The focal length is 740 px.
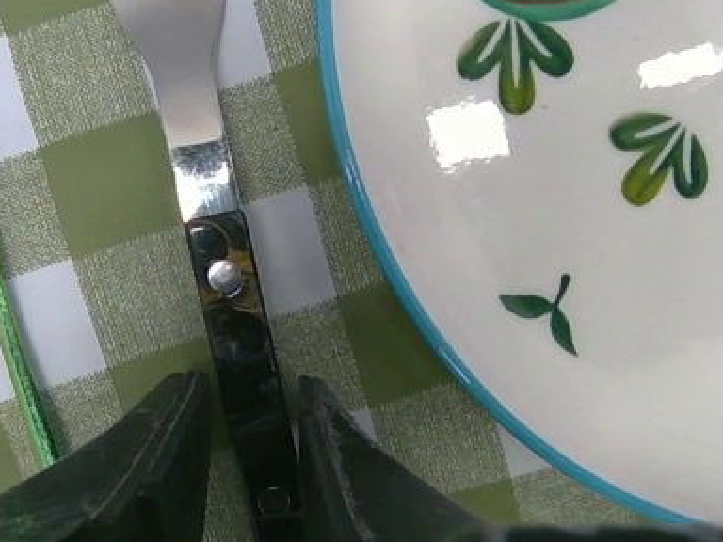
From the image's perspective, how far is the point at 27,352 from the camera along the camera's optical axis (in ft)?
0.473

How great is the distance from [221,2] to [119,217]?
0.047 meters

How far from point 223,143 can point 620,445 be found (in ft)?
0.320

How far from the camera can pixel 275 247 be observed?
15.0 cm

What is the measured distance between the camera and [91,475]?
0.086 meters

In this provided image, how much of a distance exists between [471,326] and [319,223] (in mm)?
37

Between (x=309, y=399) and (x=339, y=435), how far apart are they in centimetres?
1.9

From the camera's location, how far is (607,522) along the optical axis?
162mm

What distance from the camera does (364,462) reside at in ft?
0.312

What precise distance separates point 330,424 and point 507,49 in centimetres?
8.2

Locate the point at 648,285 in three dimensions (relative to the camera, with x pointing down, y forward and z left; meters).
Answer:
(0.003, 0.153, -0.056)

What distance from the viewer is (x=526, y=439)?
0.454ft

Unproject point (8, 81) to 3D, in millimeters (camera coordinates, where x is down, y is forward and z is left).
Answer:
(-38, 143, 71)

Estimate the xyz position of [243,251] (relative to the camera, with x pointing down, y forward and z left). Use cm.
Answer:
(-0.4, 14.1, 2.3)

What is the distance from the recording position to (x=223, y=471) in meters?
0.150

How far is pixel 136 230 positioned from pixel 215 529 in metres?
0.065

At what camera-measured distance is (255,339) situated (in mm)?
141

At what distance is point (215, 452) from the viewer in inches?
5.88
